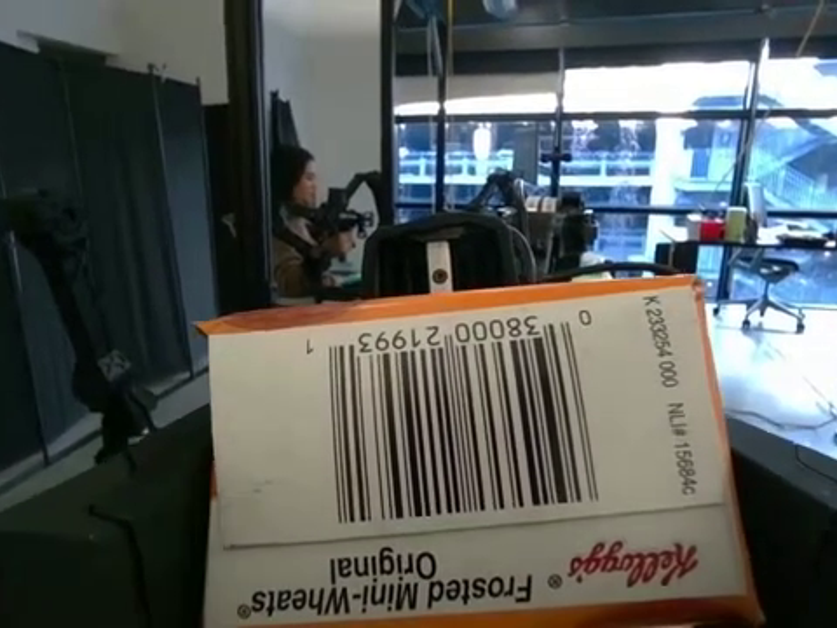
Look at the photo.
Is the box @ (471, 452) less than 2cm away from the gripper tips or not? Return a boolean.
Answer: False
